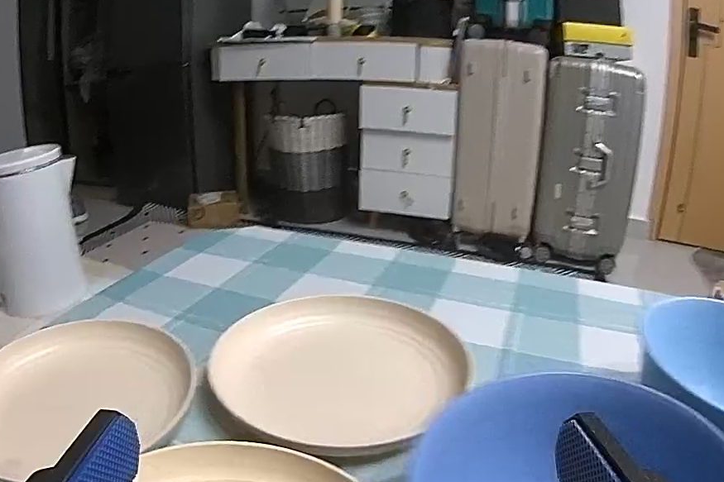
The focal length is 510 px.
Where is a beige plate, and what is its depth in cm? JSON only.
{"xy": [339, 376], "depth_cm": 43.6}
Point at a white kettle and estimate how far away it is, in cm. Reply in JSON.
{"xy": [22, 190], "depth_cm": 63.2}
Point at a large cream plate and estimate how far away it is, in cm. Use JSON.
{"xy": [50, 380], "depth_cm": 39.4}
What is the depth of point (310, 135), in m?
2.150
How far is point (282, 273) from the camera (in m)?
0.634
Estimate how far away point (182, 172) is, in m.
2.392
